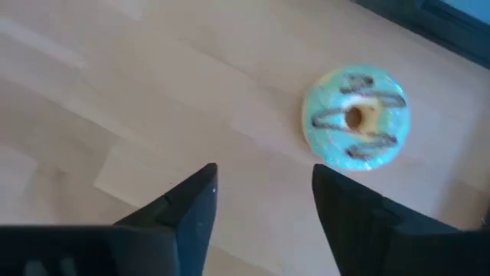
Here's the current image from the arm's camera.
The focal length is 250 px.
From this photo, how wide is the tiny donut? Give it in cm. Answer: 7.6
